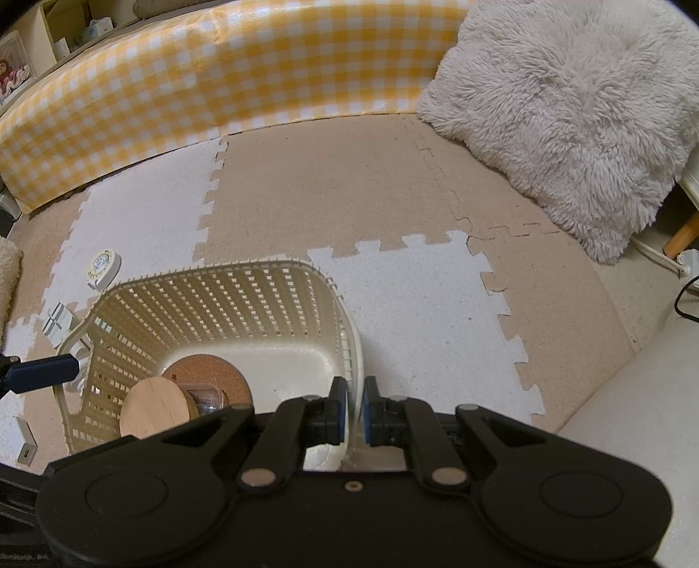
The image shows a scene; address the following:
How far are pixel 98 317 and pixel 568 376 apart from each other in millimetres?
383

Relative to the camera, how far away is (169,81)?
1.057ft

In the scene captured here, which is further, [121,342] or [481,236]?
[481,236]

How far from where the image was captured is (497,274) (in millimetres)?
295

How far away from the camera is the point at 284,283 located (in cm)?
19.7

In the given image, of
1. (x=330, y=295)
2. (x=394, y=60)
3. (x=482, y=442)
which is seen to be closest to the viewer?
(x=482, y=442)

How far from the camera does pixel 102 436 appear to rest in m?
0.167

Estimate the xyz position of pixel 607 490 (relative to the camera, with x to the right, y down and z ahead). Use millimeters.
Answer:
(47, 35, 39)

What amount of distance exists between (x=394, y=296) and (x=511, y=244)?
14.5 cm

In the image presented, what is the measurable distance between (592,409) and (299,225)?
12.67 inches

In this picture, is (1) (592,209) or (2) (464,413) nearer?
(2) (464,413)

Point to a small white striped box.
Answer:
(57, 321)

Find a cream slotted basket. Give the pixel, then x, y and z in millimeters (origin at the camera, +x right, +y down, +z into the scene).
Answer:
[227, 301], at (-86, -1, 206)

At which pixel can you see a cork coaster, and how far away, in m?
(205, 372), 0.242 m

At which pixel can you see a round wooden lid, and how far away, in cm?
[153,413], 19.0 cm

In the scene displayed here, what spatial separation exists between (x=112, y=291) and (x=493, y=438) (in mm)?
242

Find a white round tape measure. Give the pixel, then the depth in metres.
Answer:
[102, 264], 0.303 metres

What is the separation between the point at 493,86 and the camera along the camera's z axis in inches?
11.61

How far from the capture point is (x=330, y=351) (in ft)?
0.809

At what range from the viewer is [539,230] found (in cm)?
32.4

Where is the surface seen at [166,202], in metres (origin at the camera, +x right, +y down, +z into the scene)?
(-0.259, -0.136, 0.372)

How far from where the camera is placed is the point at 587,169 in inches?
9.98
